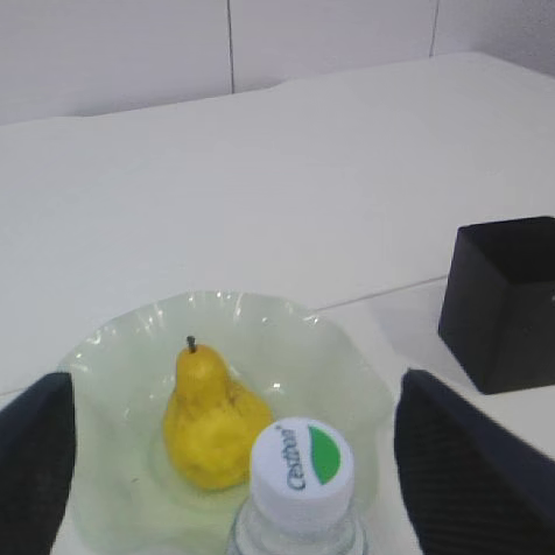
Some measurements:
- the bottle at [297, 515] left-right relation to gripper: Right
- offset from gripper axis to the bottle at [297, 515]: Right 0.7 inches and down 2.2 inches
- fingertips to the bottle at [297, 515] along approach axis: 1.3 inches
